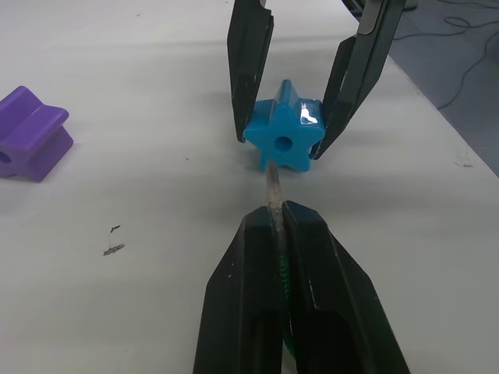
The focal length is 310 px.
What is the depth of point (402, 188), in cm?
13.1
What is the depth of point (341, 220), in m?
0.119
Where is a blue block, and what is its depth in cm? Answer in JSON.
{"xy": [284, 126], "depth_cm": 12.3}
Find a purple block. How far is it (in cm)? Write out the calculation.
Pixel: (35, 140)
Opposite edges: (36, 97), (36, 180)
Span in the image = 180 - 97 = 83 px
Actual span ≈ 3.8 cm
Distance = focal length × actual span / span in the image = 310 × 3.8 / 83 = 14.2 cm
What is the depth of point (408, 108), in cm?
17.5
